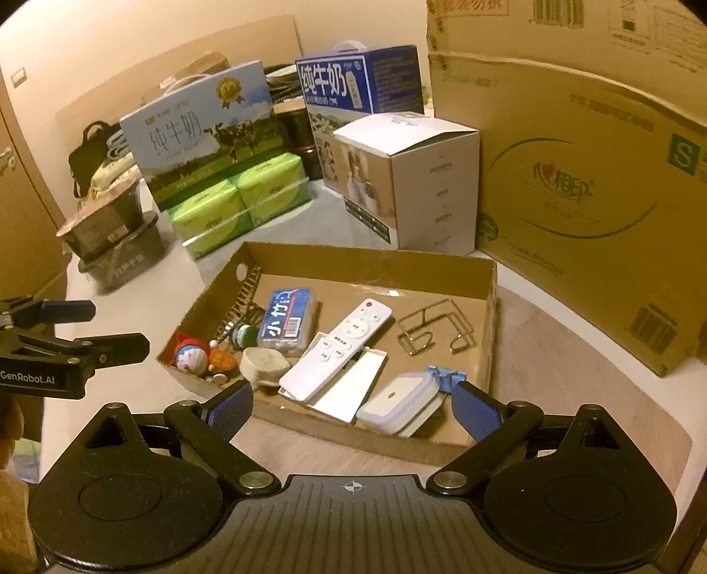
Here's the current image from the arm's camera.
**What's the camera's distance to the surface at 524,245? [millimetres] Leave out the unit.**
371

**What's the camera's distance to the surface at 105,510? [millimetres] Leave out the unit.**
38

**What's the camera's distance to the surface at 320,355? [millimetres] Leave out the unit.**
342

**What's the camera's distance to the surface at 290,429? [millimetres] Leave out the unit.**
312

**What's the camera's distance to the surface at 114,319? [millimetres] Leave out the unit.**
489

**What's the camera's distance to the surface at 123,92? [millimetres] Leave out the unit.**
1009

